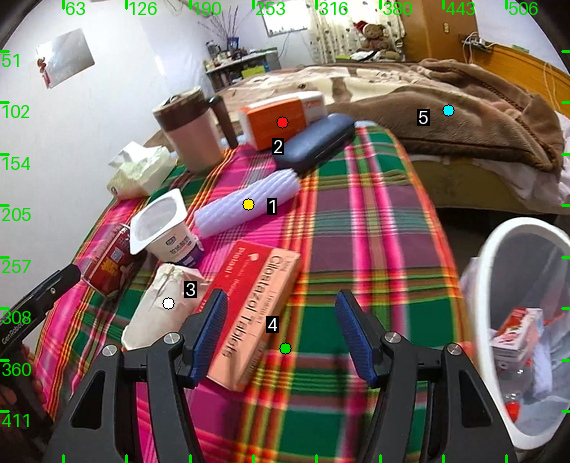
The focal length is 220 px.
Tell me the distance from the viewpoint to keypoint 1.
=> 21.4 cm
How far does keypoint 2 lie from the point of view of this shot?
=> 30.5 cm
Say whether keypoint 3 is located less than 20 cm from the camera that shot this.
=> yes
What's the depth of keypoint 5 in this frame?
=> 39.0 cm
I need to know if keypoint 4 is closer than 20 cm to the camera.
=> yes
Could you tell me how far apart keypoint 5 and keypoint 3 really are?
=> 66.3 cm
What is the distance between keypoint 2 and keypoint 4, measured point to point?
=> 29.3 cm
